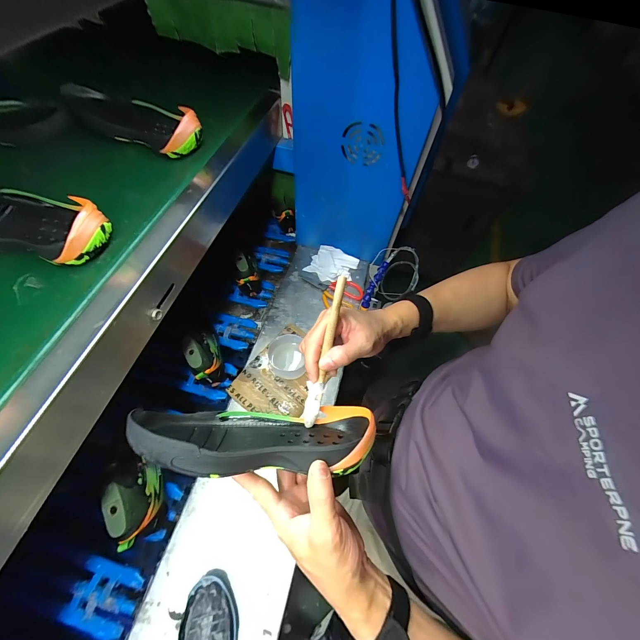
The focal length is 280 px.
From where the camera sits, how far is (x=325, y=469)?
0.266 meters

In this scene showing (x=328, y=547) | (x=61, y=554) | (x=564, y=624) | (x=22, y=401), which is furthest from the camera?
(x=61, y=554)

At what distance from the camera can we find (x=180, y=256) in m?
0.863

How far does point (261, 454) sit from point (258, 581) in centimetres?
41.9

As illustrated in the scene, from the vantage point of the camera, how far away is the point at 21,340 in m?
0.310

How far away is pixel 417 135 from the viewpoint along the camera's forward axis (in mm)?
589

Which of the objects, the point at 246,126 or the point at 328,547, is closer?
the point at 328,547

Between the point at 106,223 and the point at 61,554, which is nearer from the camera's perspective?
the point at 106,223

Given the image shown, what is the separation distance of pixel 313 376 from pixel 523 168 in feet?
5.490

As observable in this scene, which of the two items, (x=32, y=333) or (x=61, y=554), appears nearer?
(x=32, y=333)

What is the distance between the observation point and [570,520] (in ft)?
0.547

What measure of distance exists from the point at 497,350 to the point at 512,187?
1535 millimetres

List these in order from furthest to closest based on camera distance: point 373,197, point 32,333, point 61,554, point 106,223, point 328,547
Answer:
point 373,197 → point 61,554 → point 106,223 → point 32,333 → point 328,547

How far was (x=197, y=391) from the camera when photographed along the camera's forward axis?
70.9 centimetres

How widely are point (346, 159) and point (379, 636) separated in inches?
30.66

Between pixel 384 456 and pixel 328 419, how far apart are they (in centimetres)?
8.2

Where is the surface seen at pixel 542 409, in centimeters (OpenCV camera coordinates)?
(15.7, 6.3, 19.9)

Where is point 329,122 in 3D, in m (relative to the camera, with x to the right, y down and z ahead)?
(0.019, -0.389, 0.558)

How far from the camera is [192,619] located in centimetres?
46.8

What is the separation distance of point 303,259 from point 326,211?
0.164 metres

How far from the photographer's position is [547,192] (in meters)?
1.437

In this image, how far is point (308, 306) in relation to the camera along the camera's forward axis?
2.683 feet

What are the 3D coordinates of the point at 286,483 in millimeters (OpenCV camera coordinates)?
(-37, 182, 316)
